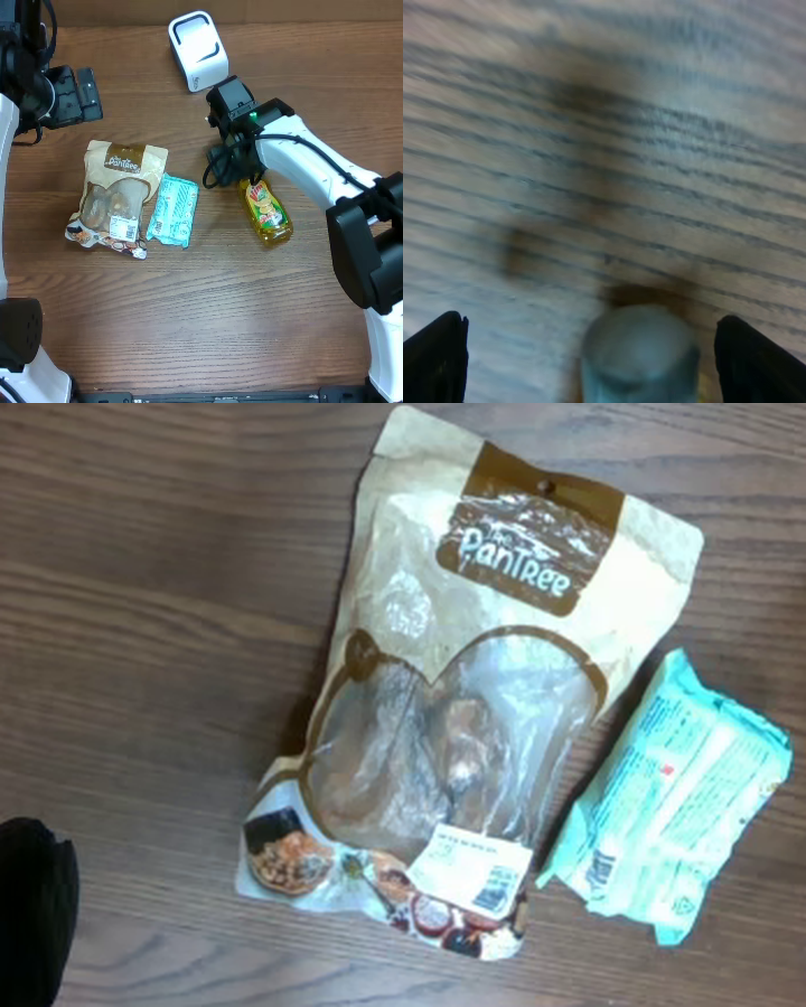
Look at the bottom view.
Could a parallel gripper set to 4.8 cm close around the teal packet located at column 675, row 795?
No.
Figure out the length of the teal packet located at column 675, row 795. (in centimetres)
~11.8 cm.
Measure the straight-line distance from the brown snack pouch located at column 480, row 702 to the teal packet located at column 675, row 795. (in centimetres)
~9.9 cm.
The teal packet located at column 675, row 795 — depth? (in centimetres)
~34.1 cm.
